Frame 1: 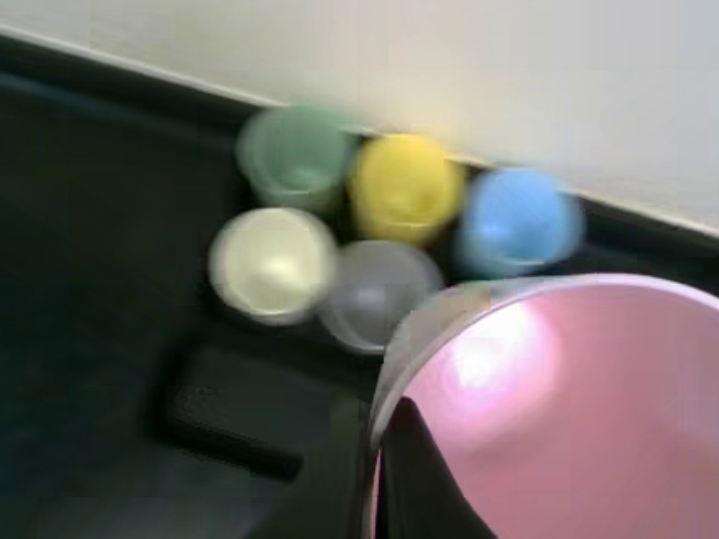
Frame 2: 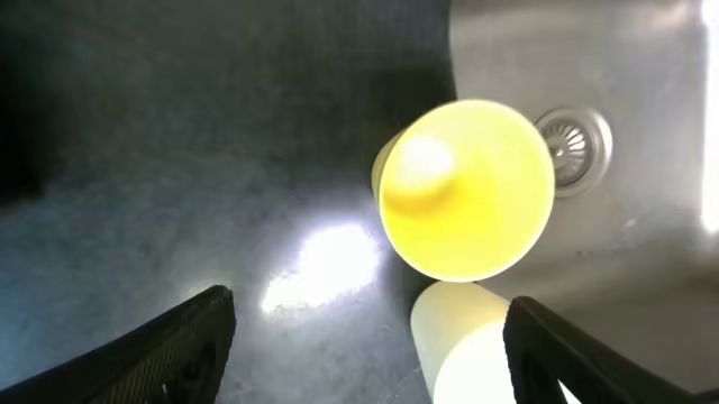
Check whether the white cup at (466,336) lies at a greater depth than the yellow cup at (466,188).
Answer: No.
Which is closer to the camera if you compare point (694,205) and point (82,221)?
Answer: Point (82,221).
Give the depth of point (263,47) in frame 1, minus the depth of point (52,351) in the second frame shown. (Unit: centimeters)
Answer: 21.2 cm.
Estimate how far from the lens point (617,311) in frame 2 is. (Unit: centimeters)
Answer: Around 28.0 cm.
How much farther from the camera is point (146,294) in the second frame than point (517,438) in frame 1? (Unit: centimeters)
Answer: 6.6 cm.
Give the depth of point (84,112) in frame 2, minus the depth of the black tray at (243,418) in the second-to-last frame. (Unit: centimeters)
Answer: -20.9 cm.
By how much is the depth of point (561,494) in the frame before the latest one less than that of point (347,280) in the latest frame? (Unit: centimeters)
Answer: 10.1 cm.
